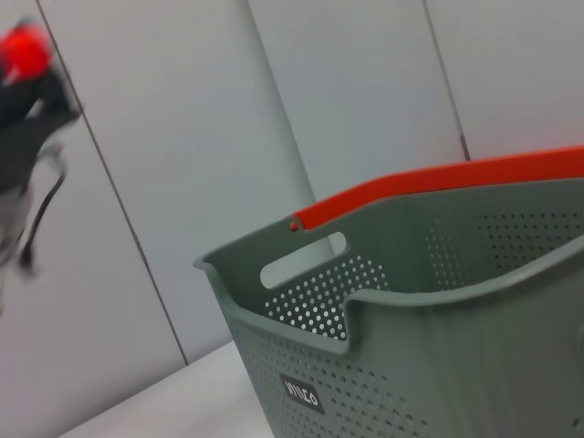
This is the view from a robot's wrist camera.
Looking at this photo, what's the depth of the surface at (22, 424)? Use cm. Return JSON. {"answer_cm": 76.4}
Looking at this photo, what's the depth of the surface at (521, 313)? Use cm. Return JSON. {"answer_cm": 23.8}
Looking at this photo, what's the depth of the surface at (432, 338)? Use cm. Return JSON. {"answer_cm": 24.8}
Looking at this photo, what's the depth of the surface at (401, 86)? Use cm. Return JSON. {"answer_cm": 60.8}
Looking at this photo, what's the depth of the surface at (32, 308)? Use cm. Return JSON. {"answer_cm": 76.6}
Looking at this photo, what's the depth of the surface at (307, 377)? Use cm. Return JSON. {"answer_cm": 37.4}
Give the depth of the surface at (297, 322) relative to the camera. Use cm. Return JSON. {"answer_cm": 58.9}
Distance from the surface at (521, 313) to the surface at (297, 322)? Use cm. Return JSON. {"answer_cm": 37.0}
